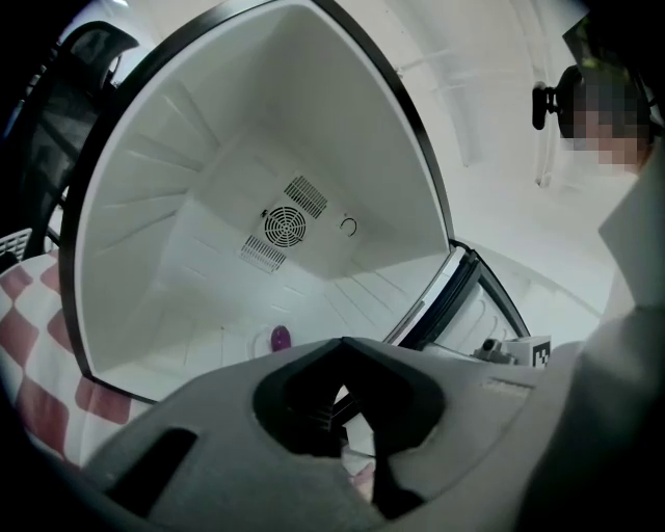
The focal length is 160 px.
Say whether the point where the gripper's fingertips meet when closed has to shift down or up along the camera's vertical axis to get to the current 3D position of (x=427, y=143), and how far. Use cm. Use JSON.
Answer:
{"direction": "up", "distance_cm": 18.4}

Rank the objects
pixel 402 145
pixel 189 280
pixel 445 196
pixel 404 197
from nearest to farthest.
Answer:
pixel 402 145 < pixel 445 196 < pixel 404 197 < pixel 189 280

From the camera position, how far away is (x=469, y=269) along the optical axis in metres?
0.218

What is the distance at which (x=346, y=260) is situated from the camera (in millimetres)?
409

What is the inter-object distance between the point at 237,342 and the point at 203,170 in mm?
338

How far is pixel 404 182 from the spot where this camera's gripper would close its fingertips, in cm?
19.7

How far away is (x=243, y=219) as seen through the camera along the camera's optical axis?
26.2 centimetres

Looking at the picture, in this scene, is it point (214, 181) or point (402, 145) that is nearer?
point (402, 145)

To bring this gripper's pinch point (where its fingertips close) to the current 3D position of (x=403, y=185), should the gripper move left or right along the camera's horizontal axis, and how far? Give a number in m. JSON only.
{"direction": "right", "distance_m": 0.085}

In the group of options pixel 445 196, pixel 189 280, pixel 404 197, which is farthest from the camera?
pixel 189 280

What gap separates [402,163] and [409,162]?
0.010 m

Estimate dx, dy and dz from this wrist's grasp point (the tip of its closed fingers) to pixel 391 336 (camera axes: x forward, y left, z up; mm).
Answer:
(144, -91, -73)

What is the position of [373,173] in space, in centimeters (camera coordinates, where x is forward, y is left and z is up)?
(20.2, -5.5, 13.1)

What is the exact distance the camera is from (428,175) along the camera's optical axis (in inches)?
5.96

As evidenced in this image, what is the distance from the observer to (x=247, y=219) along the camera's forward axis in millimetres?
266

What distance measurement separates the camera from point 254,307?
13.65 inches

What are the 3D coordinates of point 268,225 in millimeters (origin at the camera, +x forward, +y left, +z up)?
(288, 130, 76)

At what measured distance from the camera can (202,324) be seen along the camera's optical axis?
0.255m

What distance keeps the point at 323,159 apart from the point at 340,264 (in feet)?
0.830

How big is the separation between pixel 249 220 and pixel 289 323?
0.958 feet

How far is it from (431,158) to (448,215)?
9.9 centimetres

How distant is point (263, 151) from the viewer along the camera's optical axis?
22.6 cm

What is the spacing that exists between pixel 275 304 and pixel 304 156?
340 millimetres

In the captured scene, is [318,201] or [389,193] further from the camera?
[318,201]

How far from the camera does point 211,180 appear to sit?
204 millimetres

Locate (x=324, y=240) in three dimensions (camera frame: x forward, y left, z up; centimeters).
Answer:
(36.5, 2.4, 5.7)

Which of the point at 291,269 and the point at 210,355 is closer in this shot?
the point at 210,355
